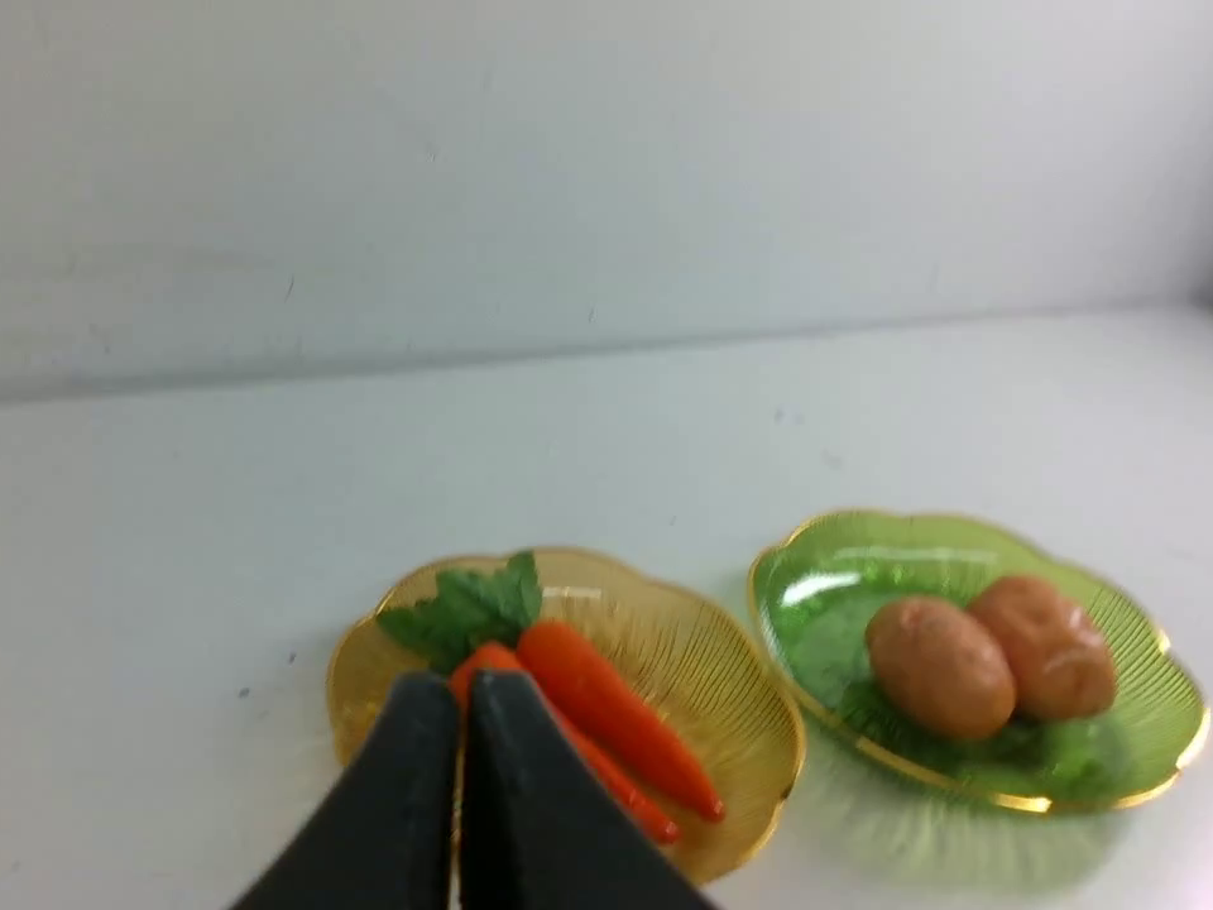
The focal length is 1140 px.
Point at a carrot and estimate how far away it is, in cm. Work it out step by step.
Location: (590, 693)
Endpoints: (527, 629), (719, 821)
Span in the image = √((719 - 527)² + (821 - 629)²) = 272 px
Real span ≈ 13.5 cm
Depth = focal length × real span / span in the image = 1140 × 13.5 / 272 = 56.6 cm
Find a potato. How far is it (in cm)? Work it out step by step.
Location: (944, 678)
Endpoints: (905, 713), (976, 623)
Span in the image = √((976 - 905)² + (713 - 623)²) = 115 px
Real span ≈ 6.2 cm
Depth = focal length × real span / span in the image = 1140 × 6.2 / 115 = 61.5 cm
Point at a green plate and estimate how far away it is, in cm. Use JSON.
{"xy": [859, 558], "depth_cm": 75.3}
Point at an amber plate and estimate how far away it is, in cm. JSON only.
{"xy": [669, 636], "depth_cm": 66.5}
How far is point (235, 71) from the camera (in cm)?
76.9
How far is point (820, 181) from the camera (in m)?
0.986
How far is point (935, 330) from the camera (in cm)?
111.0
